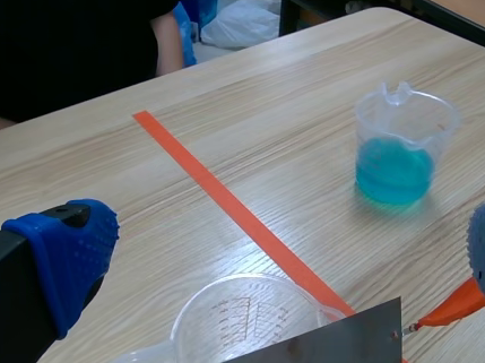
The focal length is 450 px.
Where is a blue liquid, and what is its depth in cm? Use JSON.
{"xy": [393, 174], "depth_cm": 41.5}
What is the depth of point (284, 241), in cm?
40.9
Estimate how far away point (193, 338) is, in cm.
27.0
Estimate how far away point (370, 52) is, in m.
0.671
